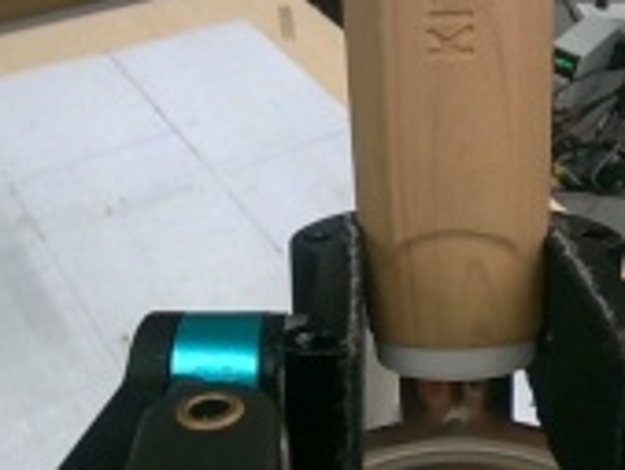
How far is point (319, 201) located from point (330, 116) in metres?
0.104

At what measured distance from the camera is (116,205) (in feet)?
1.842

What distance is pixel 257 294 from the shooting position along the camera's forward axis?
50.4 cm

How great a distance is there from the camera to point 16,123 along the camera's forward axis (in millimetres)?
624

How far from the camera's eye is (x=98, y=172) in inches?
23.03

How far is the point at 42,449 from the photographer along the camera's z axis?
422 millimetres

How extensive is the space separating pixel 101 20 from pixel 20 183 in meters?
0.256

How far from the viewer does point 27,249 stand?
52.7 cm

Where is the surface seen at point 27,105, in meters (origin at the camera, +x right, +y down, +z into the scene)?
(-0.220, -0.100, 0.640)

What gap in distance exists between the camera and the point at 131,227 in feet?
1.790

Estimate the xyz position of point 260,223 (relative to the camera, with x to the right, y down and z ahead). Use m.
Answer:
(-0.034, -0.007, 0.552)

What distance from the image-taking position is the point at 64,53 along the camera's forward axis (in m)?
0.725

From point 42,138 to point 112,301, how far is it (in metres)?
0.178

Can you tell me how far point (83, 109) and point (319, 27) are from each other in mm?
252
